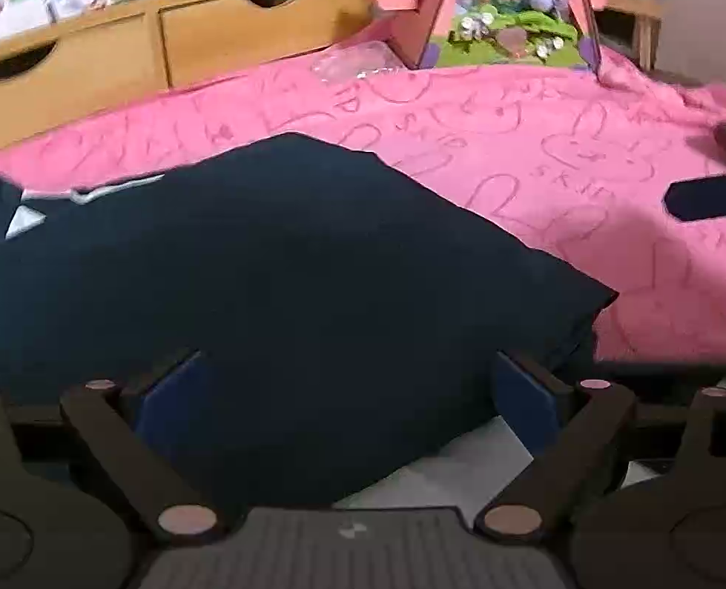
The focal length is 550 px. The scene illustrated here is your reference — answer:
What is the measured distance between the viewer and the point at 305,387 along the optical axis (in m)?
0.16

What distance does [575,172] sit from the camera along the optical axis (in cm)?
30.2

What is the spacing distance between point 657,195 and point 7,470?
0.32 meters

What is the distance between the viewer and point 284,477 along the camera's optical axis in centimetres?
14.3

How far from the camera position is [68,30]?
33.0 cm

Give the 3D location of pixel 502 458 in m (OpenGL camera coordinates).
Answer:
(0.041, -0.049, -0.155)

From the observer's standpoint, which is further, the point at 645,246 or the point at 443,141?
the point at 443,141

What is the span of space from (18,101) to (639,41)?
1.834 feet

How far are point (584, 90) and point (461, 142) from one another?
15.8 cm

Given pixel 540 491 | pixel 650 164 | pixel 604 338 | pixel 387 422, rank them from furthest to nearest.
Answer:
pixel 650 164 → pixel 604 338 → pixel 387 422 → pixel 540 491

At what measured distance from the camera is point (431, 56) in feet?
1.33

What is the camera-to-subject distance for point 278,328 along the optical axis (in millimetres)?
179

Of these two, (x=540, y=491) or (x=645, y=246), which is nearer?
(x=540, y=491)

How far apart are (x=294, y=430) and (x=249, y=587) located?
9.9cm

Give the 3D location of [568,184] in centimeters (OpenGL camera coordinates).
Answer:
(11.5, 5.9, -29.2)

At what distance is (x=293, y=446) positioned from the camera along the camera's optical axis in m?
0.15

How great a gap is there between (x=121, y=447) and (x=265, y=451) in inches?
2.88

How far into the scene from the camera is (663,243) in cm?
24.6

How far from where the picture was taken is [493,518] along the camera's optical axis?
64mm

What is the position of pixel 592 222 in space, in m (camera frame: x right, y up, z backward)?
(0.116, 0.034, -0.263)

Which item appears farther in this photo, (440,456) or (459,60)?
(459,60)

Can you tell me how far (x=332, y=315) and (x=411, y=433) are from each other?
48 millimetres

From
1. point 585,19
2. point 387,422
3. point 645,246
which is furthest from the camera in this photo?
point 585,19
